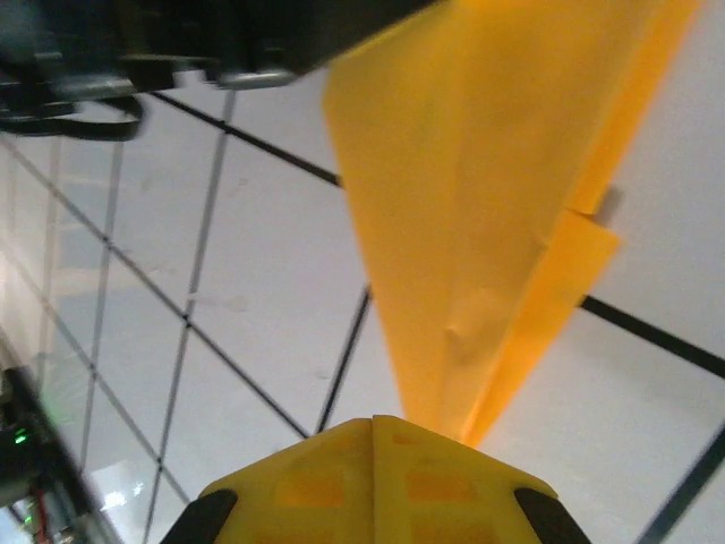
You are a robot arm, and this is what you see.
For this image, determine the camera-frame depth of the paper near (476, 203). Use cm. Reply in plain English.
The camera is 12.7 cm from the paper near (476, 203).
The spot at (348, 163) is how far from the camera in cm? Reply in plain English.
About 15.5 cm.
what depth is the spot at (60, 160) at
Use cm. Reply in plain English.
I'd say 32.2 cm.
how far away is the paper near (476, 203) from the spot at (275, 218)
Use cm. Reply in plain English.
My estimate is 8.7 cm.
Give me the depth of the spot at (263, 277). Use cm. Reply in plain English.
That's 19.0 cm.
